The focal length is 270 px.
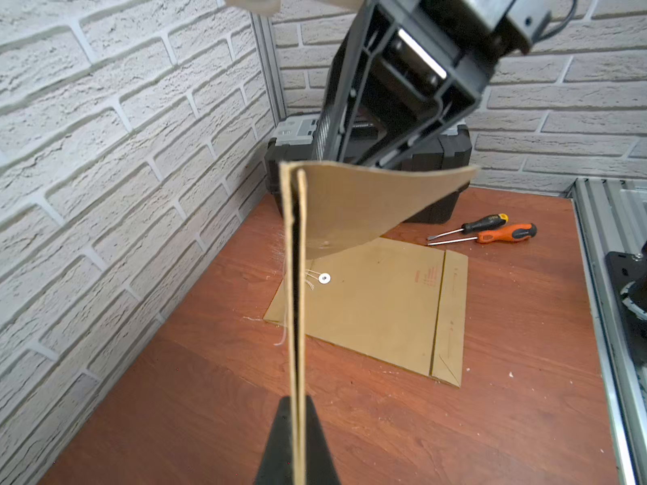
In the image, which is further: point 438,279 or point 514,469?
point 438,279

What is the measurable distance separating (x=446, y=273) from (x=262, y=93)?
60.6cm

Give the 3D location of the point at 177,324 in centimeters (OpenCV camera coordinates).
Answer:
(-30.6, 16.0, 53.8)

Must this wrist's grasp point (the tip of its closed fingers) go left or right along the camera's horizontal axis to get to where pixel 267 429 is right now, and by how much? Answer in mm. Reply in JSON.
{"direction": "left", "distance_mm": 78}

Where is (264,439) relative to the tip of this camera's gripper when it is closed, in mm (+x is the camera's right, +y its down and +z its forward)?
(-80, 221, 297)

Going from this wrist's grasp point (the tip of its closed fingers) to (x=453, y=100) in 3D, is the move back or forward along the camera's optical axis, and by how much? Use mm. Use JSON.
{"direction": "forward", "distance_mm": 61}

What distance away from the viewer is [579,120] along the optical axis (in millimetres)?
609

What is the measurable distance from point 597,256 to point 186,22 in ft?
2.75

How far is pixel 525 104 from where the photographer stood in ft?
2.03

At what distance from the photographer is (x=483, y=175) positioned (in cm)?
75.1

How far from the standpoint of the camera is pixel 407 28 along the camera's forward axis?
0.14 meters

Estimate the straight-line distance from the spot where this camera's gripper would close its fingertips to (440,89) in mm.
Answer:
153

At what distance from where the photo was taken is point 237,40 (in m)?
0.61

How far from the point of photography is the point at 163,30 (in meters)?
0.45

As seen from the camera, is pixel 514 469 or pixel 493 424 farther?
pixel 493 424

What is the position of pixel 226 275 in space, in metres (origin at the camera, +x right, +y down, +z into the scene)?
(-0.226, 0.071, 0.605)

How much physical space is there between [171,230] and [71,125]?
0.740 ft

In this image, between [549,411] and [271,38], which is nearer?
[549,411]

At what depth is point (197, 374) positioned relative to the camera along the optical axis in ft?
1.53

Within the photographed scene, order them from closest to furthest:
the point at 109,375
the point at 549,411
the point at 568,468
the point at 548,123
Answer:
the point at 568,468 < the point at 549,411 < the point at 109,375 < the point at 548,123

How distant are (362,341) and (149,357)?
1.339ft

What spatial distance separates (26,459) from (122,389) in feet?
0.48

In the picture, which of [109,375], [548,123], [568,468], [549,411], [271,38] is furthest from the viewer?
[271,38]

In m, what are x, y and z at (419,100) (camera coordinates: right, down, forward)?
(0.051, -0.071, 0.155)

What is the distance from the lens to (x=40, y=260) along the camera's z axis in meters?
0.35

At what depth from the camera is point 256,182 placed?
758mm

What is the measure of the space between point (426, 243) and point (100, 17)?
65.1cm
